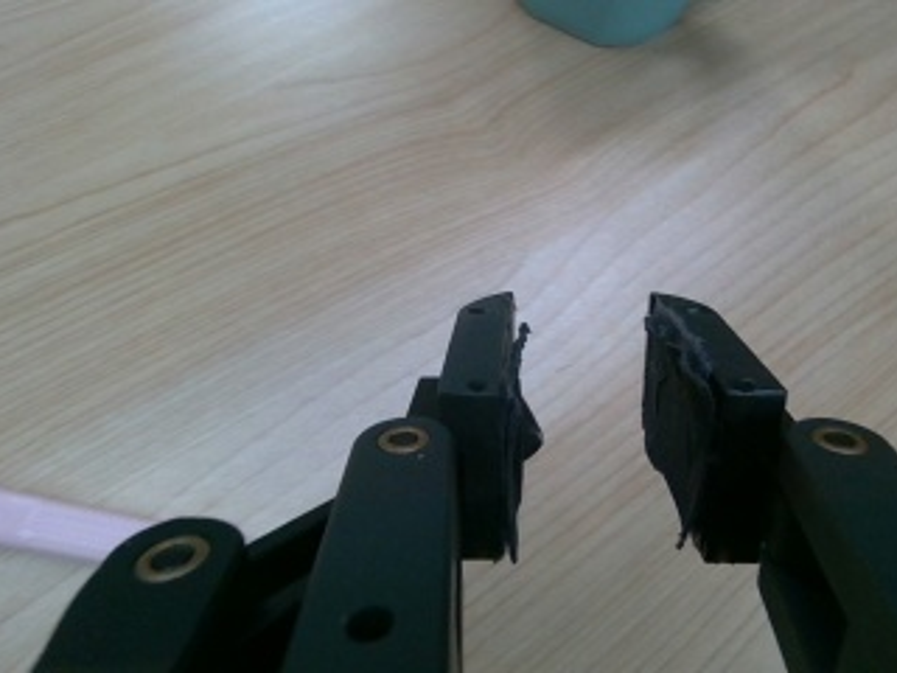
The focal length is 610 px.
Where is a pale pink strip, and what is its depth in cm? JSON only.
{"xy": [12, 514], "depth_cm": 14.9}
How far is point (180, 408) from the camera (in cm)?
16.3
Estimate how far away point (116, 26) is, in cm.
20.1
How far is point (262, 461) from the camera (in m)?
0.161
